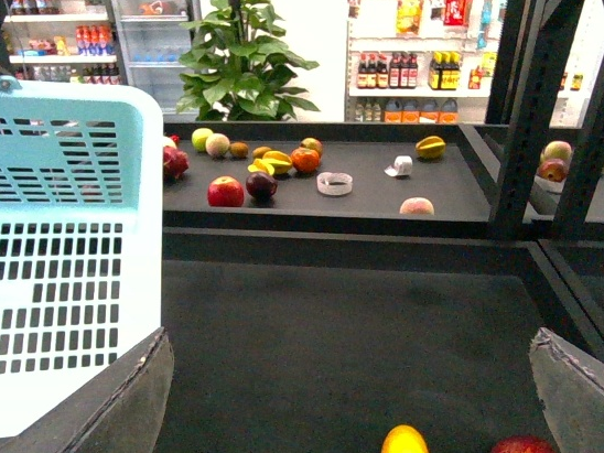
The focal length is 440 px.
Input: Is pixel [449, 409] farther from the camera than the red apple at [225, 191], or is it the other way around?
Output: The red apple at [225, 191]
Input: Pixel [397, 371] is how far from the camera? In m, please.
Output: 0.658 m
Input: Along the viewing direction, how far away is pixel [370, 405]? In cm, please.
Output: 60.5 cm
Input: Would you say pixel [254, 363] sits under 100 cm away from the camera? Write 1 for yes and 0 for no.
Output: 1
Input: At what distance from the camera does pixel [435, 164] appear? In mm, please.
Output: 1371 mm
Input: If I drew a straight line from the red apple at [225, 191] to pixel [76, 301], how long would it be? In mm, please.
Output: 629 mm
